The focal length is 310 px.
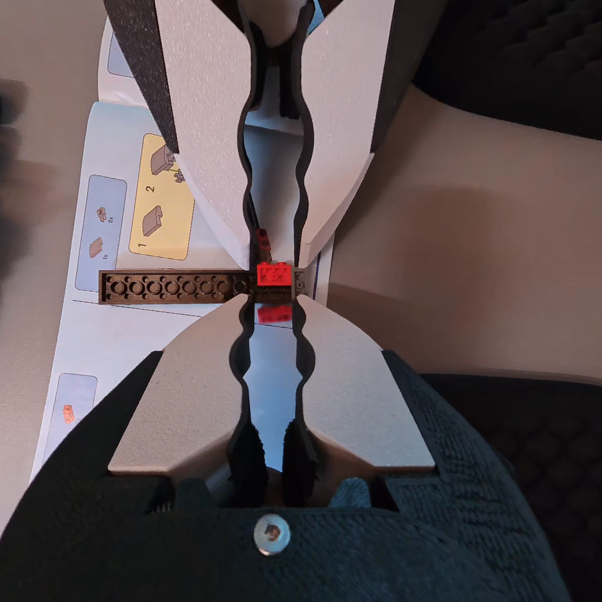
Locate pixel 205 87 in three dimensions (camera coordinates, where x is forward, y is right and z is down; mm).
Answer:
(100, -31, -67)

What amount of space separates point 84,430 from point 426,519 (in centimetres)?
7.3

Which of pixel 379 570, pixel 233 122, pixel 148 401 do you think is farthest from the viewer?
pixel 233 122

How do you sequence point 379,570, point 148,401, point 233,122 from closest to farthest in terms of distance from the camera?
point 379,570, point 148,401, point 233,122

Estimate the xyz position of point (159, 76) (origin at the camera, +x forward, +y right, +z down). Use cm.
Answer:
(9.6, -4.4, -6.8)

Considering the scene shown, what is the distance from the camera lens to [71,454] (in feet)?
0.193

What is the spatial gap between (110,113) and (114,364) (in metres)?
0.124

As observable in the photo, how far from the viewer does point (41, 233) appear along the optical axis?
0.460 ft

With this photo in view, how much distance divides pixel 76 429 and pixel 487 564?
0.274 feet

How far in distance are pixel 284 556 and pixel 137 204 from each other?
157 millimetres

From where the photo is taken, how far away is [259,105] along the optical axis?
165 millimetres

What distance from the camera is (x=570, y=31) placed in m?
0.184

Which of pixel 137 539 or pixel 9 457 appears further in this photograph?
pixel 9 457

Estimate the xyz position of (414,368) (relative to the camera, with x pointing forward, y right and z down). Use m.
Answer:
(0.166, 0.058, 0.036)

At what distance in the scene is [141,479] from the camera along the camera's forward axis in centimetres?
5.6

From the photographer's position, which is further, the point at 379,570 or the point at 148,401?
the point at 148,401

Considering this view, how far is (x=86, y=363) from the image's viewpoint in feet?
0.446

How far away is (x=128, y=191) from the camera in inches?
5.89

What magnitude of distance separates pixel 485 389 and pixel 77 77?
25.2cm

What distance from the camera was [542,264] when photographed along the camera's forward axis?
0.187 meters

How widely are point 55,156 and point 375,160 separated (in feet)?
0.534

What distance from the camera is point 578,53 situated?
7.17 inches
